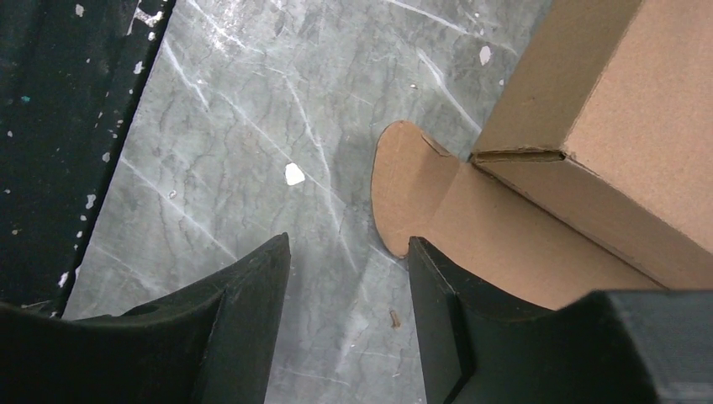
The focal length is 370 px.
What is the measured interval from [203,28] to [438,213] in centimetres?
13.5

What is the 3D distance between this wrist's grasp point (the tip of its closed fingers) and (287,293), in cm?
4.9

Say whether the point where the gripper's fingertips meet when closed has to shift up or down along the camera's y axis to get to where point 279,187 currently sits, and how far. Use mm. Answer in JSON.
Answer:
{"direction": "up", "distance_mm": 25}

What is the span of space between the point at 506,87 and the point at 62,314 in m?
0.23

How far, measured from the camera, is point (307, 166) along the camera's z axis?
16.9 centimetres

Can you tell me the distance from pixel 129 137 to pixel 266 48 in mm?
71

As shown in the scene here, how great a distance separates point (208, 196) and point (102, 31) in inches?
3.13

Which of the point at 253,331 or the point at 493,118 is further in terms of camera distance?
the point at 493,118

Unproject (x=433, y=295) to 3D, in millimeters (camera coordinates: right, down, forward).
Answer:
(18, 25, 95)

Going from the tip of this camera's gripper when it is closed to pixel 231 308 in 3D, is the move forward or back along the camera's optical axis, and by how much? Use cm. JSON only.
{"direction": "back", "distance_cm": 6.5}

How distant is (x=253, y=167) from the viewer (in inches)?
6.55

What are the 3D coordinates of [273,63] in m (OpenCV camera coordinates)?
(-0.040, -0.060, 0.161)

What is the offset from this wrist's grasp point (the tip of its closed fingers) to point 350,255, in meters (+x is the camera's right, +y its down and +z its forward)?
(-0.001, 0.008, 0.029)

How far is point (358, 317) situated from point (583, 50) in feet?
0.49

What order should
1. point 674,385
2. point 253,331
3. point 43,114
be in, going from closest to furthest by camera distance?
point 674,385 < point 253,331 < point 43,114

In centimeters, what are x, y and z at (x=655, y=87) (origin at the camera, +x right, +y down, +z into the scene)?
(9.1, -3.5, 11.2)

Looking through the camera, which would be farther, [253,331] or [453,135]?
[453,135]

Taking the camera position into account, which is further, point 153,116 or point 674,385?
point 153,116

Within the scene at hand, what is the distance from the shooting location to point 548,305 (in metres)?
0.20

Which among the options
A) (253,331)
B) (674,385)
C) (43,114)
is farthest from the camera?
(43,114)

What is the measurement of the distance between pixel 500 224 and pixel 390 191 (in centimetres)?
6.4

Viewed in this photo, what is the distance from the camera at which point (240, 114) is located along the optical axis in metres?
0.16

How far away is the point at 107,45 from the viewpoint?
0.494ft

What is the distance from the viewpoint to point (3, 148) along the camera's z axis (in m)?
0.15

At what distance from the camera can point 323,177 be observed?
6.74 inches

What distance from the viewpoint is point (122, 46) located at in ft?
0.50

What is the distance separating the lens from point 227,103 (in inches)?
6.33
